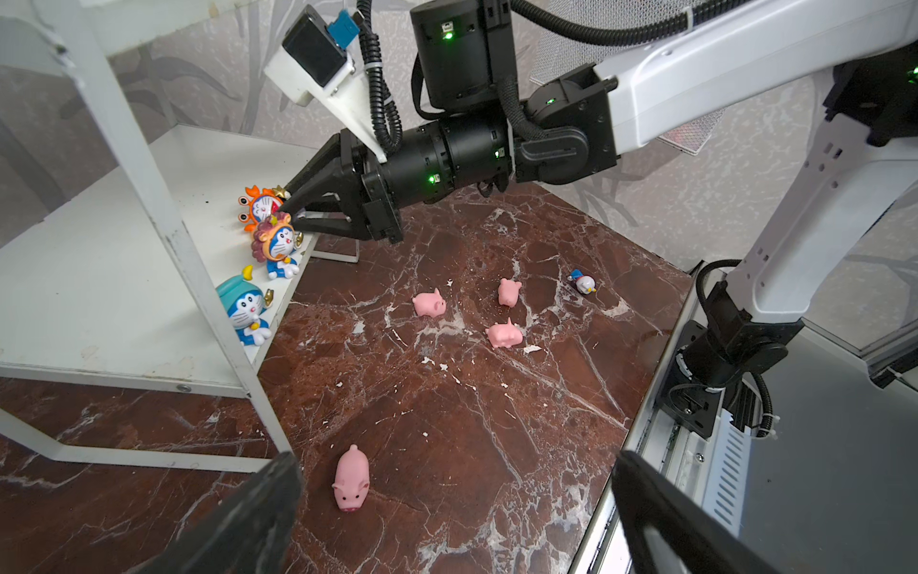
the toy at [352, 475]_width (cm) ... 3.2
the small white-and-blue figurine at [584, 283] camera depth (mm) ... 553
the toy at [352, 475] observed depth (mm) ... 301
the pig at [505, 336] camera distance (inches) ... 17.6
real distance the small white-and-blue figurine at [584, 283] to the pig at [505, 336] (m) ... 0.199
